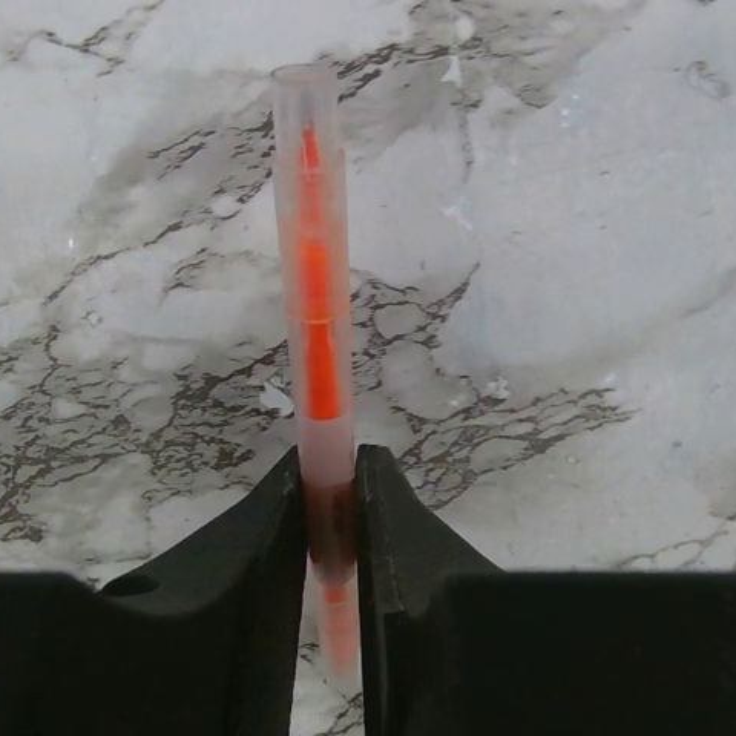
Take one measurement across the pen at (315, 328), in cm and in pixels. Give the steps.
Actual size ≈ 15.2 cm
Edges: (304, 64), (331, 671)
Size in pixels = √((331 − 304)² + (671 − 64)²) = 608 px
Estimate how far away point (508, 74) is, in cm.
15.1
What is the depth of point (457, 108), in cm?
15.1
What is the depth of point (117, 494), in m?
0.162
